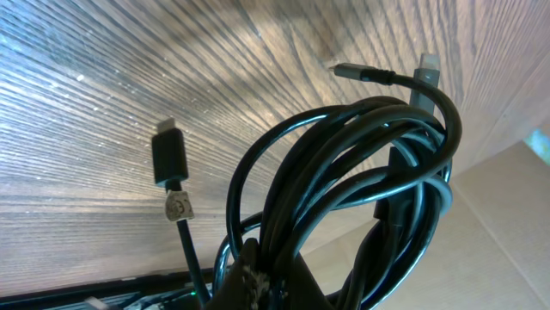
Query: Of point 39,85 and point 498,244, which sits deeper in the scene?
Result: point 498,244
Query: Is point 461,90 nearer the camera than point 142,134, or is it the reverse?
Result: point 142,134
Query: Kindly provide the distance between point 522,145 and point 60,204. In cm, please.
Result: 100
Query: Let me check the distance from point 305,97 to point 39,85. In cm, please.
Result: 14
